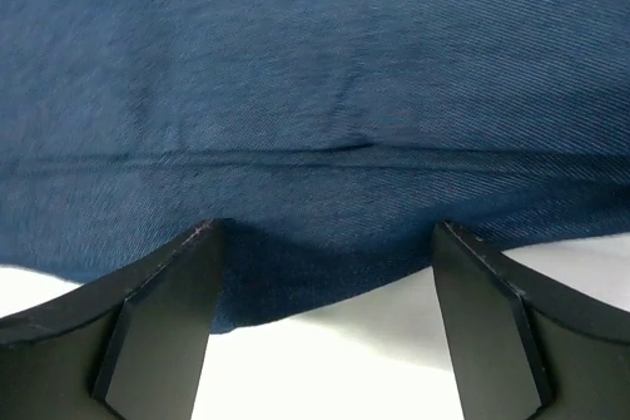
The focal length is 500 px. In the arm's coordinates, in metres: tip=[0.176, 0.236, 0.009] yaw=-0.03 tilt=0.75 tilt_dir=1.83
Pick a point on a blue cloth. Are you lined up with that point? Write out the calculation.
Blue cloth: at (333, 60)
Where the gripper would land if lowered straight down: (325, 235)
Offset right in the image ≈ 0.005 m
Offset up in the image ≈ 0.050 m
Image right, in the arm's axes = (cos(yaw), sin(yaw)) = (cos(-0.03), sin(-0.03)) = (1.000, -0.030)
Image up, in the arm's axes = (-sin(yaw), cos(yaw)) = (0.030, 1.000)
Move = offset right * image right + offset up * image up = 0.005 * (1.000, -0.030) + 0.050 * (0.030, 1.000) = (0.007, 0.050) m
Goal = tip + move = (0.176, 0.236) + (0.007, 0.050) = (0.183, 0.286) m
Distance to move = sqrt(0.007^2 + 0.050^2) = 0.050 m
Lined up (within 0.02 m)? 0.050 >= 0.02, so no
